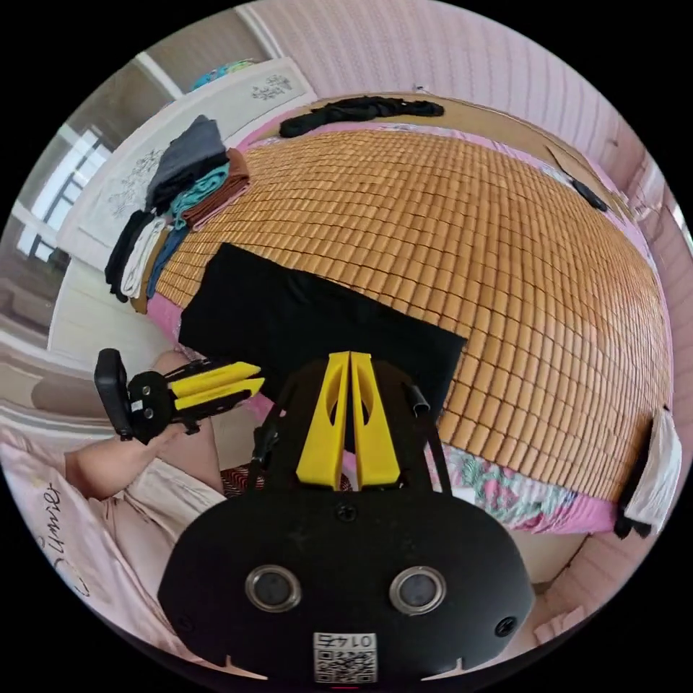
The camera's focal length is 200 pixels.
The camera's distance to point x=270, y=225 comes out to 372 millimeters.
In the depth comparison of point x=273, y=285 and point x=406, y=296, the closer one is point x=406, y=296.
The real-world distance between point x=273, y=285 and point x=487, y=284 is approximately 345 millimeters.
The real-world distance between point x=477, y=329 and point x=317, y=278 is approximately 247 millimeters.
Point x=265, y=294 sits 326 millimeters from the camera.
Looking through the camera, point x=477, y=329 is about 236 millimeters away.
